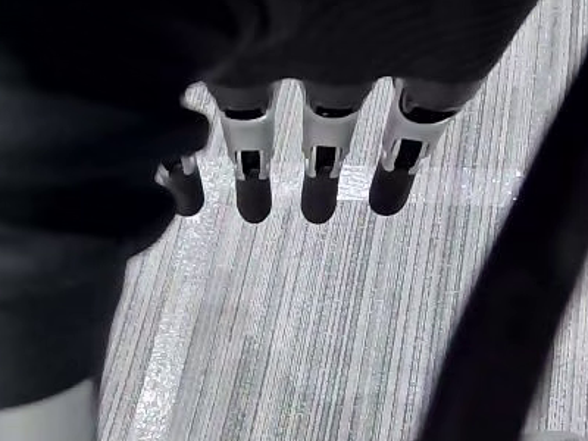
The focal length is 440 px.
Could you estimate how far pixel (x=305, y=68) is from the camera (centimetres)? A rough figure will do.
10 centimetres
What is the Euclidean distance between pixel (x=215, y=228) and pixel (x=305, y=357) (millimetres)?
244 millimetres
